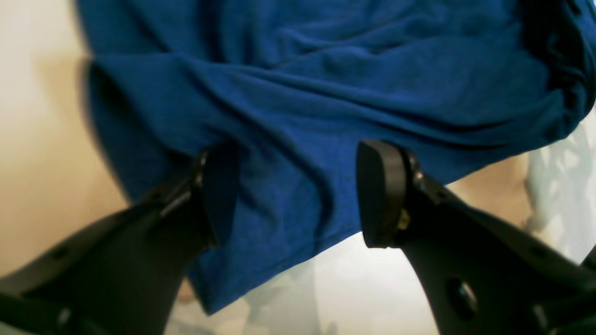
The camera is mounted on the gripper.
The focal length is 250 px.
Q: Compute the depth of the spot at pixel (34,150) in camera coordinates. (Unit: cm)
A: 11.6cm
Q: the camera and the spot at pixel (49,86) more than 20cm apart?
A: no
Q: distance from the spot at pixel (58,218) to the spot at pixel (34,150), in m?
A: 0.034m
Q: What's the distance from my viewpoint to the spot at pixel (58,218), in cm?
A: 11.8cm
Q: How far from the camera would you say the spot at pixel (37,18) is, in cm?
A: 12.0cm
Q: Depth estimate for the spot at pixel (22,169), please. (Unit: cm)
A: 11.4cm
